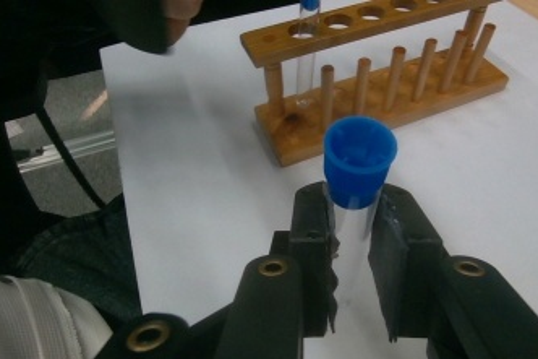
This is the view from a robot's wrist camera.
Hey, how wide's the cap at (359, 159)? Around 0.5 inches.
